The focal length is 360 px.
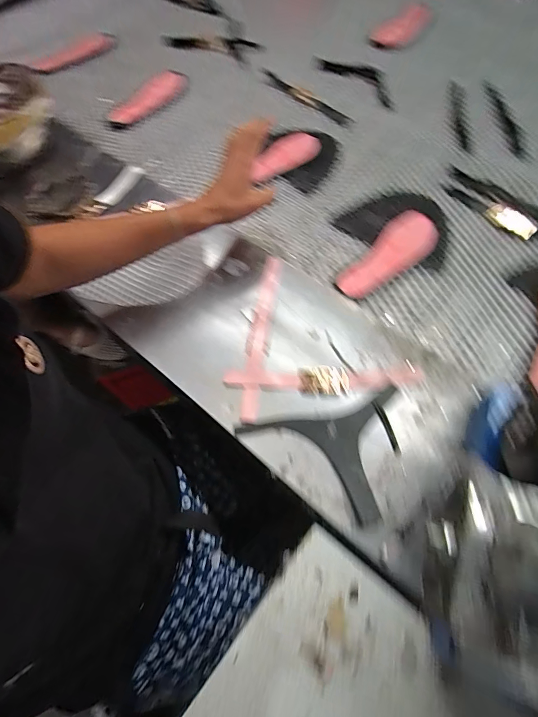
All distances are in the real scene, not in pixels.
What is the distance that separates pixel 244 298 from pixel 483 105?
72.5 cm

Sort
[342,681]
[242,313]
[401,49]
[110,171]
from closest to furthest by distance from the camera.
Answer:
1. [342,681]
2. [242,313]
3. [110,171]
4. [401,49]

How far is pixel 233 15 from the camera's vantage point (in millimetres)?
896

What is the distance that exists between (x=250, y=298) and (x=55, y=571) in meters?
0.38

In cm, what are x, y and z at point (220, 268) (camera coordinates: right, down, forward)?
(-7.5, -13.8, 54.6)

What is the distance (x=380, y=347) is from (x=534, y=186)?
0.45 m

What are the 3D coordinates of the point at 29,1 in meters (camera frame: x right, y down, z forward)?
(-0.672, -1.004, 1.001)

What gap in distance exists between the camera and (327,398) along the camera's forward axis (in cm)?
44.6

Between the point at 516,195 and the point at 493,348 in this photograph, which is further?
the point at 516,195

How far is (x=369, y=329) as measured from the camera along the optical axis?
0.49 metres

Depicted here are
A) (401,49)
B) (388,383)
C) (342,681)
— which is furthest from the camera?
(401,49)

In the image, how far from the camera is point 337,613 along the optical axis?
1.170 feet

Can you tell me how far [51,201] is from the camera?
61.0 centimetres

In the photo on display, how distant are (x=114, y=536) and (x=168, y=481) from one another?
0.15 meters

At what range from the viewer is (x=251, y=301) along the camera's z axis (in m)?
0.52

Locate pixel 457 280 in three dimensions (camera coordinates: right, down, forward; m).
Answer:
(0.288, -0.120, 0.543)

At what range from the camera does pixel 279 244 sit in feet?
1.94

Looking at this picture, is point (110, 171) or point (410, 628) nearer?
point (410, 628)

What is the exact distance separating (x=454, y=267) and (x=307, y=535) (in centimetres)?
44.7

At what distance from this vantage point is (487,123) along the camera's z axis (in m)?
0.75

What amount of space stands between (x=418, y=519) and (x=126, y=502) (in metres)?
0.31

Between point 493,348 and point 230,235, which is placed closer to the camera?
point 493,348

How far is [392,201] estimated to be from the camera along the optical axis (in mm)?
631
